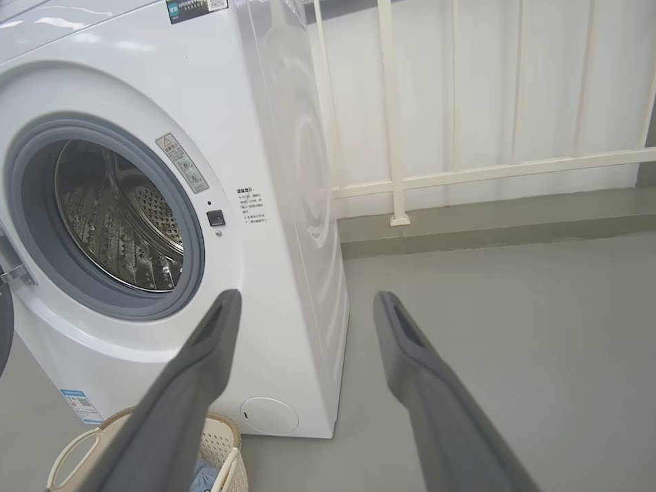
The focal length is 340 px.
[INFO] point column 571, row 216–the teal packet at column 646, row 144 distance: No teal packet visible
[INFO] measured depth of the white railing at column 388, row 102: 1.159 metres
